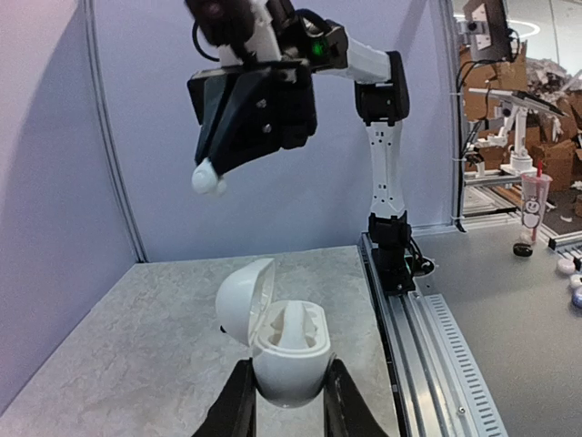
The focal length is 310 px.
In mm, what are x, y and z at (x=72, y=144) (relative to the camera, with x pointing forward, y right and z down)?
(701, -599, -194)

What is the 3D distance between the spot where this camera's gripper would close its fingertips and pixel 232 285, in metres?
0.036

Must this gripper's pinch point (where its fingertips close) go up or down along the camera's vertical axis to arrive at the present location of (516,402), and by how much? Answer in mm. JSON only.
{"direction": "down", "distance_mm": 210}

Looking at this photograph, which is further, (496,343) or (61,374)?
(61,374)

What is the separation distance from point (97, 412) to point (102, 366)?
122 mm

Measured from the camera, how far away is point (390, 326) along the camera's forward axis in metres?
0.516

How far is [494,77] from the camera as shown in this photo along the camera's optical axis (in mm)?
2896

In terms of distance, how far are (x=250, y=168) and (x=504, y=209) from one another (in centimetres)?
84.5

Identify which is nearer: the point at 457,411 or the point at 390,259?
the point at 457,411

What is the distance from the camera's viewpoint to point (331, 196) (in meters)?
0.854

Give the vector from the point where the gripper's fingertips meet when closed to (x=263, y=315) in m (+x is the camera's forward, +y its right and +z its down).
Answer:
(0.004, -0.008, -0.020)

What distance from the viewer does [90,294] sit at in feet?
2.354

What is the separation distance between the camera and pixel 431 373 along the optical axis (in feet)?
1.293

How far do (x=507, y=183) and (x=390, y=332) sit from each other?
1.025 meters

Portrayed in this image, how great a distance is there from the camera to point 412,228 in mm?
871

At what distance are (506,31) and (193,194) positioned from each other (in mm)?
944

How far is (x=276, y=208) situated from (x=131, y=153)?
19.26 inches

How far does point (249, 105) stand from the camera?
199 millimetres

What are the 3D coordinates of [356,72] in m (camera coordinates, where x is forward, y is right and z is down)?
(0.413, 0.100, -0.207)

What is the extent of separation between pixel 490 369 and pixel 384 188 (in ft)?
1.258

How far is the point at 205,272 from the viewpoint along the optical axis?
81.5cm

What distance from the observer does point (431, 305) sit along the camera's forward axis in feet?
1.781

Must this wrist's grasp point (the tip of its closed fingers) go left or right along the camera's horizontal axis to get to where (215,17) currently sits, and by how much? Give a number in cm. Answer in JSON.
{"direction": "left", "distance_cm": 4.9}

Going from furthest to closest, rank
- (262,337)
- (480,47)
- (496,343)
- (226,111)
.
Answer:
1. (480,47)
2. (496,343)
3. (226,111)
4. (262,337)

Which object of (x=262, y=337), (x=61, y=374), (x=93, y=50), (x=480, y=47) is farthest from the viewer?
(x=93, y=50)

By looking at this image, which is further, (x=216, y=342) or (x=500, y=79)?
(x=500, y=79)

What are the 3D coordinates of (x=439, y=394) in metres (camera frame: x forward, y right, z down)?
(0.353, 0.215, 0.256)
